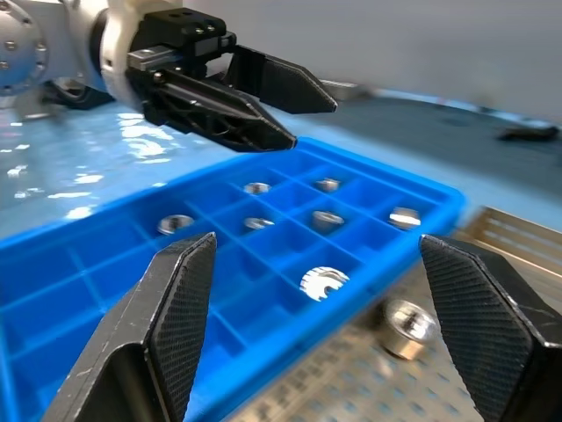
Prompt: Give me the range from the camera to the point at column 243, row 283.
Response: around 27.0 cm

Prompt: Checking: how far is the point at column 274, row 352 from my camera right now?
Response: around 17.3 cm

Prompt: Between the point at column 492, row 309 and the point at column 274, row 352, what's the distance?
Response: around 12.3 cm

